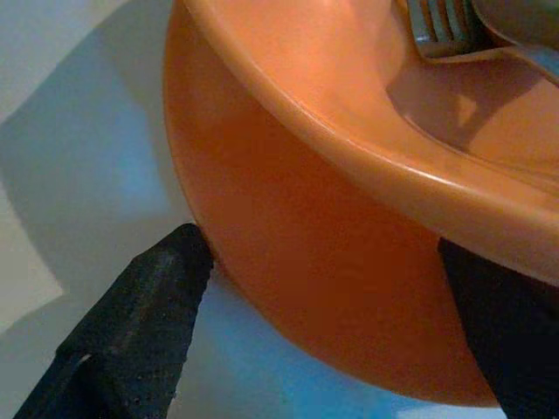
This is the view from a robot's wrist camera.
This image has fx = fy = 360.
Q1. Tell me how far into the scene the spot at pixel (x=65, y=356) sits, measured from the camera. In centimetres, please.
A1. 5.8 centimetres

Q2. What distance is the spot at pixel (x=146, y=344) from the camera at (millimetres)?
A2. 66 millimetres

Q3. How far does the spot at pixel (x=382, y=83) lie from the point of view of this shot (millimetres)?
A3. 110 millimetres

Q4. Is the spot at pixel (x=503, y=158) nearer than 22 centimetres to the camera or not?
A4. yes

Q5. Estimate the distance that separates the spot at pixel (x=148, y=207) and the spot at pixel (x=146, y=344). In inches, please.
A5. 2.1 inches

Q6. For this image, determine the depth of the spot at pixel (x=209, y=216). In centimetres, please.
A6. 9.1 centimetres

